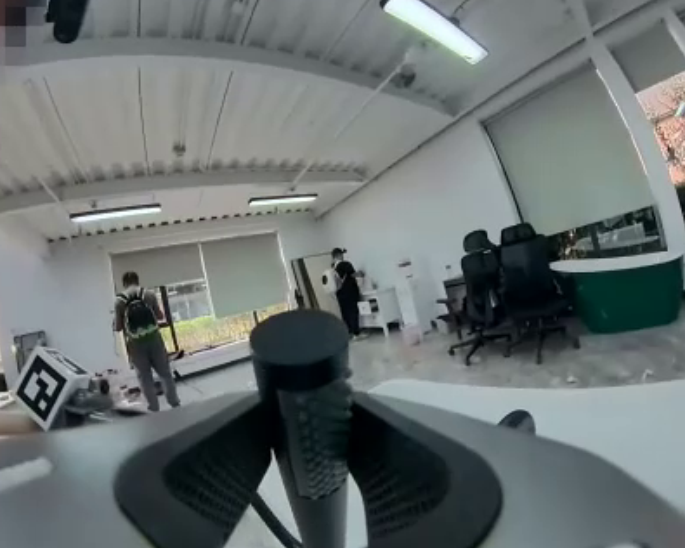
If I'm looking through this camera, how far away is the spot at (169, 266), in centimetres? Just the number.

392.0

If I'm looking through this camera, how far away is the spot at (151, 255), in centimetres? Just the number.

376.9

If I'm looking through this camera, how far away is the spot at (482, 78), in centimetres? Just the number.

245.2

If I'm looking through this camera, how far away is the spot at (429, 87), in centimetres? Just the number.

251.5

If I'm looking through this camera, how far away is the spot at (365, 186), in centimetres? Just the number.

462.3

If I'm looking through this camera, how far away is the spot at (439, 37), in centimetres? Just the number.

145.0

